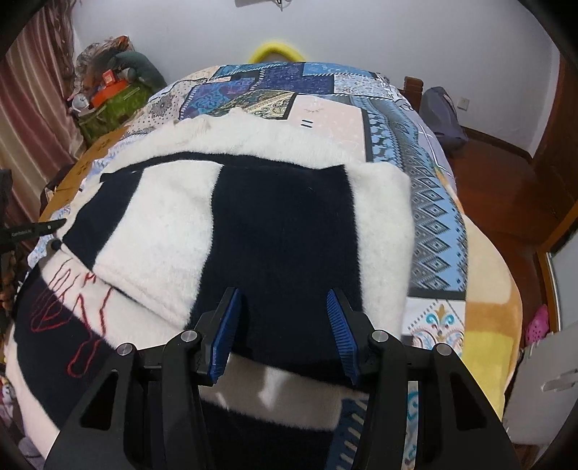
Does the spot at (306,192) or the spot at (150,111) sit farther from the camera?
spot at (150,111)
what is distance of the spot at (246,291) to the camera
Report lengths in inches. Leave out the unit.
4.7
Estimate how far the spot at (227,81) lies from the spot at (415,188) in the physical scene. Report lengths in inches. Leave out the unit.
24.5
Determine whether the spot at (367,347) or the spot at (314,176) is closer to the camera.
spot at (367,347)
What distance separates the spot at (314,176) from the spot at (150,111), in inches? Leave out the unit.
27.7
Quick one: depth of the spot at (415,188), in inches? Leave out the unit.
6.4
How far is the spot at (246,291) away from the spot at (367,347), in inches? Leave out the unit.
2.8
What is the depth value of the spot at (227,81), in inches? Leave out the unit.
20.7
